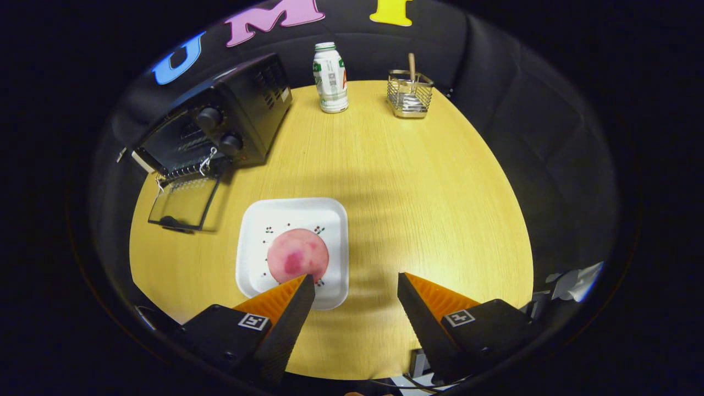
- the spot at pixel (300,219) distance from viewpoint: 239 millimetres
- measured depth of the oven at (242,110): 181 millimetres
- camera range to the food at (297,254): 213 millimetres
